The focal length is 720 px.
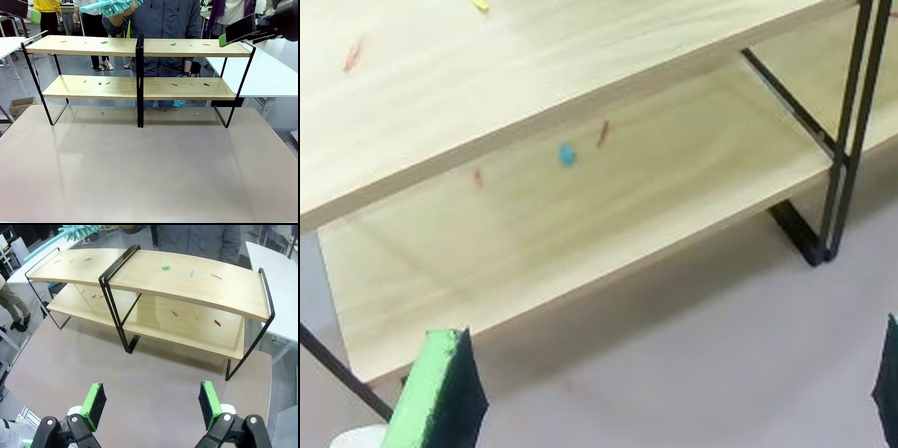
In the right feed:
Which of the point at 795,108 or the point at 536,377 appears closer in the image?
the point at 795,108

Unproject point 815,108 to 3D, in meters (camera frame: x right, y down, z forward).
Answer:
(0.179, -0.095, 0.578)

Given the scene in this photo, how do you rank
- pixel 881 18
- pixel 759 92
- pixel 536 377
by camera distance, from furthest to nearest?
pixel 536 377, pixel 759 92, pixel 881 18

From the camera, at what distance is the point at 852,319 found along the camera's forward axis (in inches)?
25.14

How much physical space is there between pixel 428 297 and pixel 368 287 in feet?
0.17

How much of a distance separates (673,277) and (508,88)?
0.35 meters

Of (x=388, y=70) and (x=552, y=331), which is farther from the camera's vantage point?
(x=552, y=331)

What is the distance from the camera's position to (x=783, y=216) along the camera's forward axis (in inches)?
27.83

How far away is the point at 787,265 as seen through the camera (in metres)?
0.68

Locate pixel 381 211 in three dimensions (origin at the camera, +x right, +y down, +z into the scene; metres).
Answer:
(-0.179, -0.007, 0.577)

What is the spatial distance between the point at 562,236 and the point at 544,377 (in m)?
0.17

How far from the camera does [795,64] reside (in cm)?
60.8

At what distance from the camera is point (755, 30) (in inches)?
15.26

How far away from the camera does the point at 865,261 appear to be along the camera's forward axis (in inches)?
26.24

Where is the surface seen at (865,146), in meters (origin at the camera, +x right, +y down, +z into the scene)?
(0.211, -0.060, 0.546)

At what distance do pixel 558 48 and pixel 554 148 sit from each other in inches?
7.98

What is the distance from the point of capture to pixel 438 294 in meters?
0.53

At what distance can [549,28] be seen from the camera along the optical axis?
0.40m

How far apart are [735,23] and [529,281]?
0.792ft

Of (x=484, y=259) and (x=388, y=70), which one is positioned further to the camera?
(x=484, y=259)

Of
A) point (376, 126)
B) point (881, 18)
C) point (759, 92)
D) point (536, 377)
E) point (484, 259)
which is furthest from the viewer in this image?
point (536, 377)

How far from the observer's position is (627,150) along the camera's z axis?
580 mm

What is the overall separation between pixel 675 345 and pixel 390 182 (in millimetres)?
362
